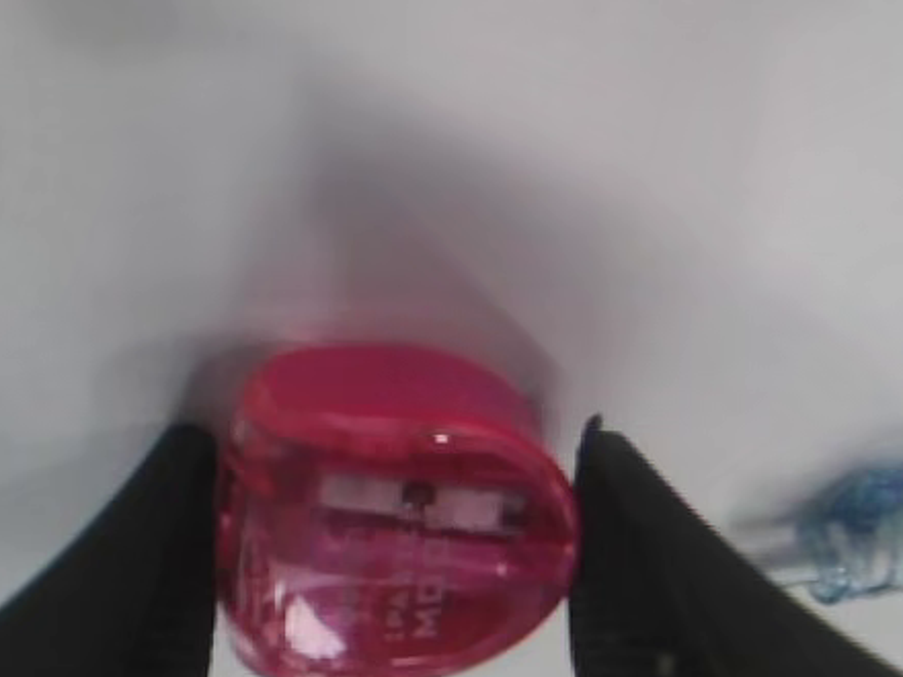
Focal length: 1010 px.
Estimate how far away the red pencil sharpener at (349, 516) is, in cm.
10.2
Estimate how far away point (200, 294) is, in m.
0.11
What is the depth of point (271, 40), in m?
0.10
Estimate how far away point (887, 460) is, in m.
0.13
